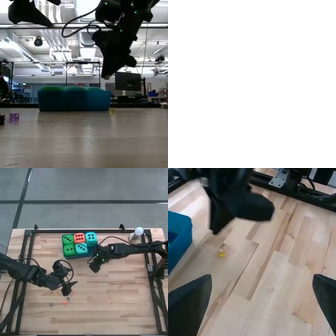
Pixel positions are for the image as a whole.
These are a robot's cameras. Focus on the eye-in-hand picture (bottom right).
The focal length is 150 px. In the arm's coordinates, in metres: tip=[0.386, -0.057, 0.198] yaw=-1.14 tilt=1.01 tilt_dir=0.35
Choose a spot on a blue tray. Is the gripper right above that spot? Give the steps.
Blue tray: pixel (179, 238)
Going straight down, the gripper lands at: (242, 334)
Error right in the image: about -0.145 m
Error up in the image: about 0.175 m
Image right, in the arm's axes = (cos(yaw), sin(yaw)) = (cos(-1.14), sin(-1.14)) = (0.418, -0.909)
Image up, in the arm's axes = (-sin(yaw), cos(yaw)) = (0.909, 0.418)
Move = error right * image right + error up * image up = -0.145 * (0.418, -0.909) + 0.175 * (0.909, 0.418) = (0.098, 0.205) m
New position = tip + move = (0.386, -0.057) + (0.098, 0.205) = (0.484, 0.148) m
Length of the move = sqrt(0.098^2 + 0.205^2) = 0.227 m
Lined up (within 0.02 m)? 0.227 >= 0.02, so no
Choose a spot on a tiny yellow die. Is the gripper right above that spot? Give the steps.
Tiny yellow die: pixel (221, 251)
Going straight down, the gripper lands at: (242, 334)
Error right in the image: about -0.057 m
Error up in the image: about 0.185 m
Image right, in the arm's axes = (cos(yaw), sin(yaw)) = (cos(-1.14), sin(-1.14)) = (0.418, -0.909)
Image up, in the arm's axes = (-sin(yaw), cos(yaw)) = (0.909, 0.418)
Move = error right * image right + error up * image up = -0.057 * (0.418, -0.909) + 0.185 * (0.909, 0.418) = (0.144, 0.129) m
New position = tip + move = (0.386, -0.057) + (0.144, 0.129) = (0.530, 0.072) m
Length of the move = sqrt(0.144^2 + 0.129^2) = 0.193 m
Lined up (within 0.02 m)? 0.193 >= 0.02, so no
